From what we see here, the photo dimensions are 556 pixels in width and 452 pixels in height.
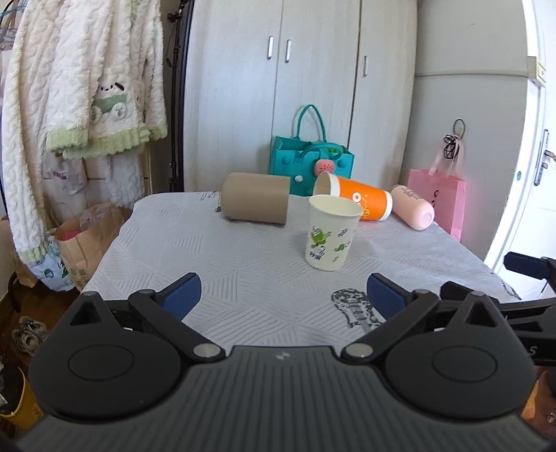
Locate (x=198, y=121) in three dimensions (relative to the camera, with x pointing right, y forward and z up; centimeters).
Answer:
(-31.2, 90.5, 35.8)

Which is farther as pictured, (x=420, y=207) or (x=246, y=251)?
(x=420, y=207)

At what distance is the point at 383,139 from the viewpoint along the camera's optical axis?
1.148 meters

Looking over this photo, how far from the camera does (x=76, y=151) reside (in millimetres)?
511

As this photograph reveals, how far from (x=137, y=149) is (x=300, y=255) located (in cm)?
65.8

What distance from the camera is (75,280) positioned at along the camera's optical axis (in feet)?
2.452

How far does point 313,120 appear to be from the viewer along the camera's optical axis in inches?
39.73

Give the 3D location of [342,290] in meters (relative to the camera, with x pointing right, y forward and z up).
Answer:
(0.070, 0.285, -0.086)

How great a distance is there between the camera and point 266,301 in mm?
257

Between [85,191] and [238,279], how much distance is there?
116.7 centimetres

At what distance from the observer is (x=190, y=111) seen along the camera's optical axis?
0.881 m

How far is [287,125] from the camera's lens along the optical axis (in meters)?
1.003

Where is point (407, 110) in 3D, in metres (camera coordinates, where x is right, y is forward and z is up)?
(0.634, 1.115, 0.525)

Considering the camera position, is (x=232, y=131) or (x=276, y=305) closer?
(x=276, y=305)

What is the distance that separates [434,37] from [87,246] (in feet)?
5.714

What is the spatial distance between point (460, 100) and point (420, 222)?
30.97 inches

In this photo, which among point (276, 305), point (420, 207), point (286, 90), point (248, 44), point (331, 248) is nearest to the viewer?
point (276, 305)

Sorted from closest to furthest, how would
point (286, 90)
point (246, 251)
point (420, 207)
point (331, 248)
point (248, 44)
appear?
point (331, 248) < point (246, 251) < point (420, 207) < point (248, 44) < point (286, 90)

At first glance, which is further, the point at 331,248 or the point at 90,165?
the point at 90,165

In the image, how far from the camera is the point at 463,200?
801 millimetres

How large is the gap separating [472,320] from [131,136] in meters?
0.762

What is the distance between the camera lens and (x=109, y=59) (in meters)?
0.468

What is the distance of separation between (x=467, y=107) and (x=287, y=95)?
2.457 feet
